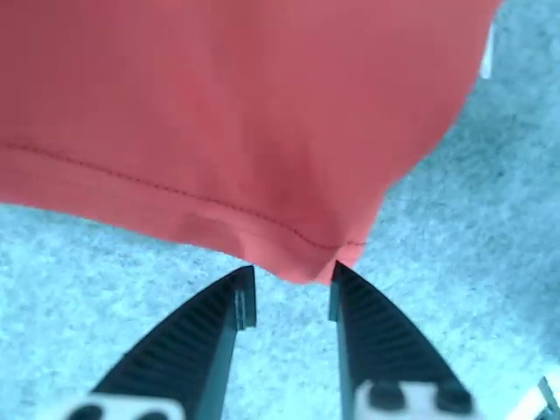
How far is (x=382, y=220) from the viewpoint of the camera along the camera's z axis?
14.3 centimetres

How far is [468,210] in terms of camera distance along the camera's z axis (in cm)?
15.0

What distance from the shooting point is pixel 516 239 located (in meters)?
0.16

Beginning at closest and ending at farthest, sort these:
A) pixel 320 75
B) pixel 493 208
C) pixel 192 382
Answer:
pixel 192 382 → pixel 320 75 → pixel 493 208

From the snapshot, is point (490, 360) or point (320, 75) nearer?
point (320, 75)

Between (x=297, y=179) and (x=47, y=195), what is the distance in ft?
0.23

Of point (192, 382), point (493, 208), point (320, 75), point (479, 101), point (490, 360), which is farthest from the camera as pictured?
point (490, 360)

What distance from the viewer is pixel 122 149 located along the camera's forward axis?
105mm

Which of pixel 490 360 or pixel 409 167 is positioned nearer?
pixel 409 167

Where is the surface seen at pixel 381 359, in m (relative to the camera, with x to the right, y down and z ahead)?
(0.023, 0.033, 0.088)

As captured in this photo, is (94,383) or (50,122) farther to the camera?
(94,383)

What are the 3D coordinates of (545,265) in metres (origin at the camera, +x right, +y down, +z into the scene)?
(0.115, 0.024, 0.171)

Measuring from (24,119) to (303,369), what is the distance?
137mm

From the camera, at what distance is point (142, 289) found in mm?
134

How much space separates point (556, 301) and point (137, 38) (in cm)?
20.2

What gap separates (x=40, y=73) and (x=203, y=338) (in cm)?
7.4

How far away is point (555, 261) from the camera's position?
0.17m

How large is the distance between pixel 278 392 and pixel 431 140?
12.2 cm

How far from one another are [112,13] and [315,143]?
0.06 m

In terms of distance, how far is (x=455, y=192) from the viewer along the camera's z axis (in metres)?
0.14

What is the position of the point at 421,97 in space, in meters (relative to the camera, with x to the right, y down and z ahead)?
(0.043, -0.034, 0.119)

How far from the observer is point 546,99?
13.5 centimetres

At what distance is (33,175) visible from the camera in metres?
0.11
